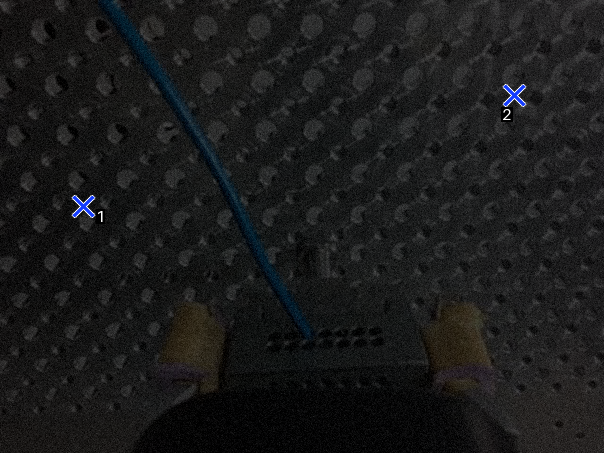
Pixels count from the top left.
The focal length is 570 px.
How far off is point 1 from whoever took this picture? 25.0 cm
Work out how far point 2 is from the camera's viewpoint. 23.0 cm
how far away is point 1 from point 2 18.7 cm
